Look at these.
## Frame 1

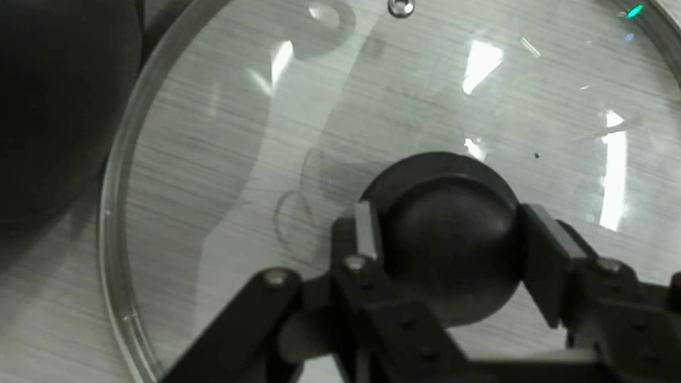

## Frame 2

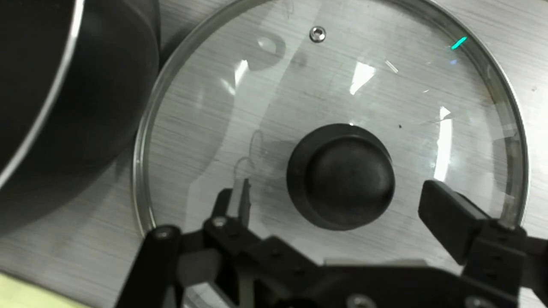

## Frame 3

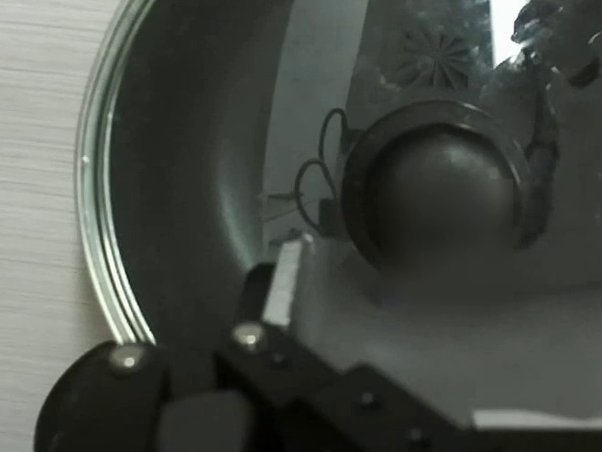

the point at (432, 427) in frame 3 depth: 9 centimetres
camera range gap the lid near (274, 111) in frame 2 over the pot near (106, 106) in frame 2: 8 centimetres
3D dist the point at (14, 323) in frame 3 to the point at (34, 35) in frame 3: 16 centimetres
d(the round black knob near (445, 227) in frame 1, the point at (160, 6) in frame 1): 15 centimetres
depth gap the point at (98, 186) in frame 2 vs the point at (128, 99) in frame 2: 7 centimetres
